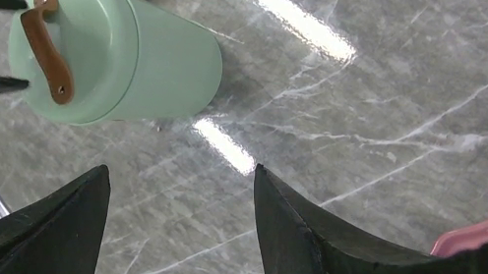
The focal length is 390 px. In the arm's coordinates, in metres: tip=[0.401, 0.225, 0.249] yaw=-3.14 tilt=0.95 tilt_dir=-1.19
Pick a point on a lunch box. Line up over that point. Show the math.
Lunch box: pixel (133, 51)
Spot straight below the gripper: (307, 143)
Offset right in the image ≈ -0.078 m
Offset up in the image ≈ 0.066 m
Image right, in the arm's axes = (cos(yaw), sin(yaw)) = (cos(-3.14), sin(-3.14)) = (-1.000, -0.002)
Image up, in the arm's axes = (-sin(yaw), cos(yaw)) = (0.002, -1.000)
Move = offset right × image right + offset up × image up = -0.078 × (-1.000, -0.002) + 0.066 × (0.002, -1.000) = (0.078, -0.066) m
New position = tip + move = (0.401, 0.225) + (0.078, -0.066) = (0.479, 0.159) m
Distance to move = √(0.078² + (-0.066)²) = 0.102 m
Lined up before the move (within 0.02 m)? 0.102 ≥ 0.02, so no
